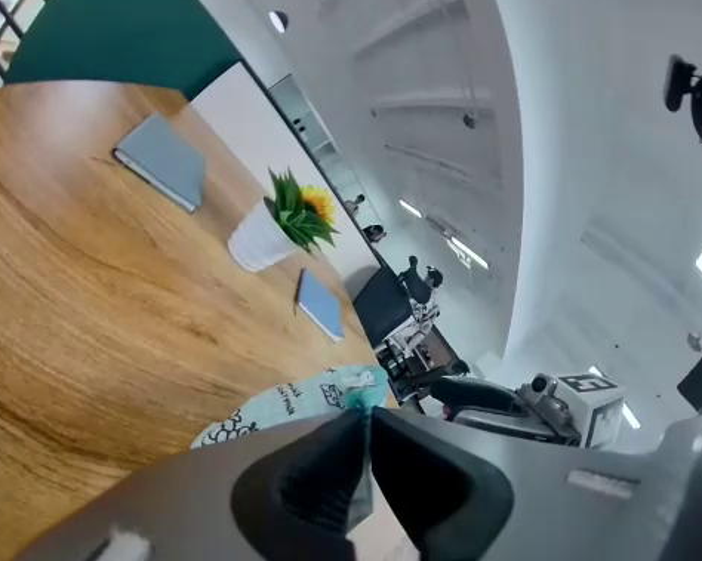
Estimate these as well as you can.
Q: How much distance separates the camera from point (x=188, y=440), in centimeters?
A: about 12.6 cm
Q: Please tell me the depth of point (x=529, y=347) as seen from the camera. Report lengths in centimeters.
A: about 344.0 cm
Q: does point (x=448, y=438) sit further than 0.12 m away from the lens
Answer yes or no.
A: no
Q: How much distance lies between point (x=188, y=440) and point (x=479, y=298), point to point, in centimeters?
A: about 524.1 cm
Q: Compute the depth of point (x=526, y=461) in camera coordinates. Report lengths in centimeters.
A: about 4.3 cm
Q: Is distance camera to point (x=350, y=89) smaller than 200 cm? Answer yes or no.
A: no
